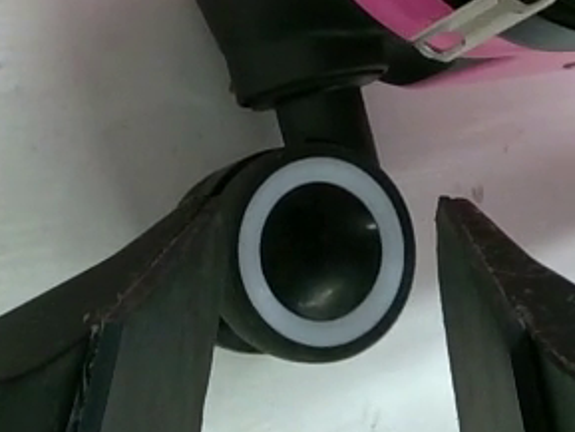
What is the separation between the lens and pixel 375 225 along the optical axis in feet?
0.66

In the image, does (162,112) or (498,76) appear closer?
(162,112)

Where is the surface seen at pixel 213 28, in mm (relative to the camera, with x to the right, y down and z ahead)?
(-20, -52, 215)

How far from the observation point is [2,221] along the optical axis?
0.20 metres

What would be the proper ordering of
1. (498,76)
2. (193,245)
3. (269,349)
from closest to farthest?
1. (193,245)
2. (269,349)
3. (498,76)

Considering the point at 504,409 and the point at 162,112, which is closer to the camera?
the point at 504,409

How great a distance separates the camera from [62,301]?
97 millimetres

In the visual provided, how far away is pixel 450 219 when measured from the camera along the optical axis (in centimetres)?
12.9

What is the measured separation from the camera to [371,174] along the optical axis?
0.20 meters

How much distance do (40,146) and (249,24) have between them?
2.44 inches

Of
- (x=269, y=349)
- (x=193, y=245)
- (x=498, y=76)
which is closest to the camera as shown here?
(x=193, y=245)

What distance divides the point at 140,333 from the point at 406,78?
0.17 m

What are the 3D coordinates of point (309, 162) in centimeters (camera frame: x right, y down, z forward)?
(0.6, -1.4, 19.5)

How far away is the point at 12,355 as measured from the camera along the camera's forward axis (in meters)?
0.08

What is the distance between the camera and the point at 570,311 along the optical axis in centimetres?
8.8

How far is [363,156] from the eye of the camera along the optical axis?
0.669 ft

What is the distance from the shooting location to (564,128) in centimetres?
33.1

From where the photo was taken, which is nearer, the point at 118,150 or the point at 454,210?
the point at 454,210

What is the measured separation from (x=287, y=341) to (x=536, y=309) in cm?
10.3

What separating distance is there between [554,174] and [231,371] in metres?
0.17

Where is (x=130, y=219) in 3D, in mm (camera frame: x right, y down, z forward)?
(-42, 1, 217)

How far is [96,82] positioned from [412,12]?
0.09 meters

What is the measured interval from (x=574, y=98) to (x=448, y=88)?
0.266ft
